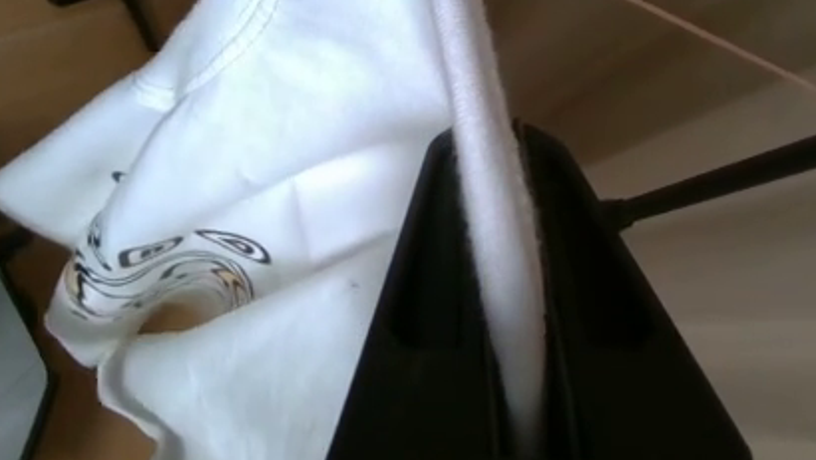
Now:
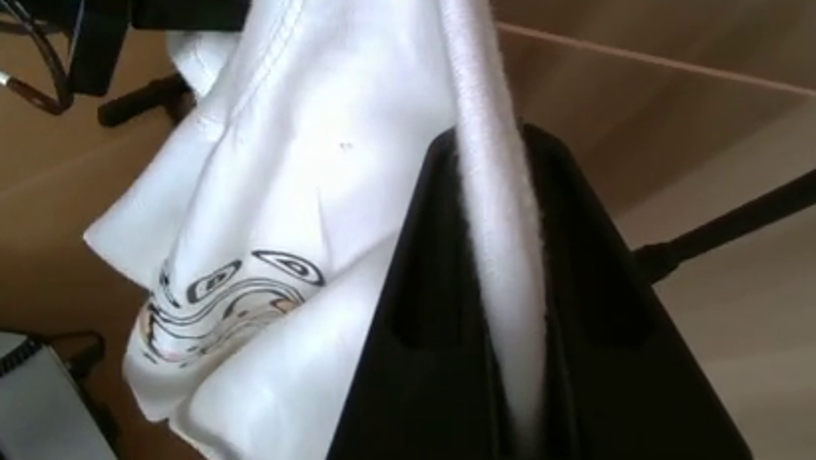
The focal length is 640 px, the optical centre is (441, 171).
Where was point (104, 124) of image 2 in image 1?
[53, 2]
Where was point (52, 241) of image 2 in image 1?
out of view
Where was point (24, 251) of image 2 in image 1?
out of view
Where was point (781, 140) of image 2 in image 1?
[746, 118]
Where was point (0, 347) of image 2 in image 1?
out of view
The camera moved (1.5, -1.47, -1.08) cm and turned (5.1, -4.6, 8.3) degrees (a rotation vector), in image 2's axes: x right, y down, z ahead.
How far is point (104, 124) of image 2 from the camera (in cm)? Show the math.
Match in image 1: (53, 2)
Lens distortion: small
Without the rotation = (53, 2) rotated by (-5.1, 4.6, -8.3) degrees = (110, 118)
Parallax in x = 110 − 104 = 6 px, too small to triangulate
Depth by eye ≈ 114.6 cm
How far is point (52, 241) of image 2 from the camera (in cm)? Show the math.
Match in image 1: out of view, so can't triangulate
Depth by eye ≈ 105.2 cm
